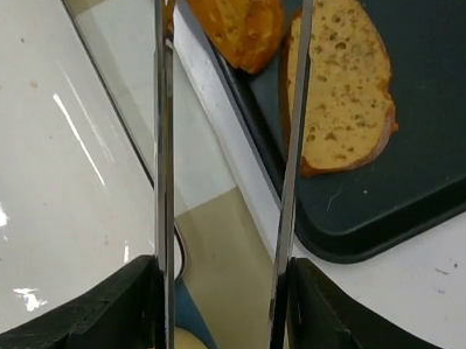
<question>Turning the photo 90 degrees so its left edge becomes the bottom, would the slice at pixel (350, 112) be above or below the gripper?</question>
<answer>above</answer>
<question>If a printed copy of the photo were rotated by 180 degrees once, where would the slice at pixel (350, 112) be, right or left?</question>
<answer>left</answer>
